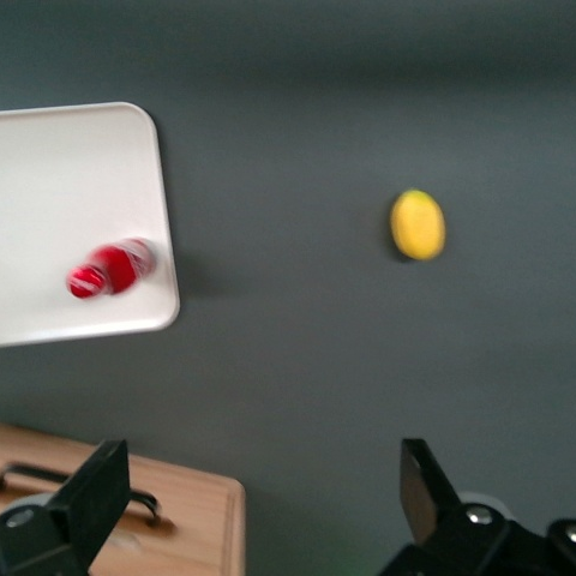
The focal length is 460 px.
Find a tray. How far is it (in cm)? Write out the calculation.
Pixel: (6, 204)
Opposite edges: (24, 109), (41, 342)
Size in pixels = √((41 − 24)² + (342 − 109)²) = 234 px
Physical size ≈ 27.3 cm
Distance = focal length × physical size ÷ size in pixels = 460 × 27.3 ÷ 234 = 53.7 cm
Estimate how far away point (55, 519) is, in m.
0.11
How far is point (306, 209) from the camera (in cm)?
56.9
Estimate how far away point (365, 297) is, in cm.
59.4
